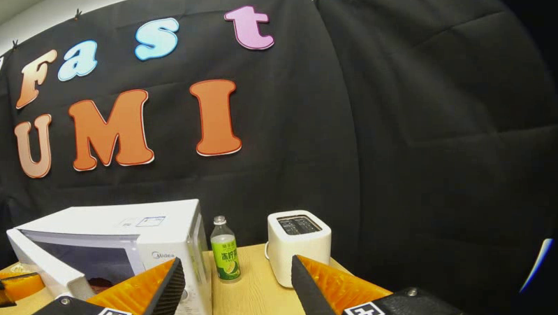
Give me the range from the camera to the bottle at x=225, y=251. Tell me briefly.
Somewhere near 17.5 inches.
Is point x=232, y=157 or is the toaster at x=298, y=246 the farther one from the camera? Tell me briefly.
The farther one is point x=232, y=157.
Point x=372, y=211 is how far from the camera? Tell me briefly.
I'd say 30.9 inches.
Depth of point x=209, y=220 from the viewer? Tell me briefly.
Somewhere near 27.8 inches.
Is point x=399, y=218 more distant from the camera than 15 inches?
Yep
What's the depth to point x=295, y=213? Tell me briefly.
Depth: 22.4 inches.
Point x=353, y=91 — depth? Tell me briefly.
Approximately 33.8 inches.
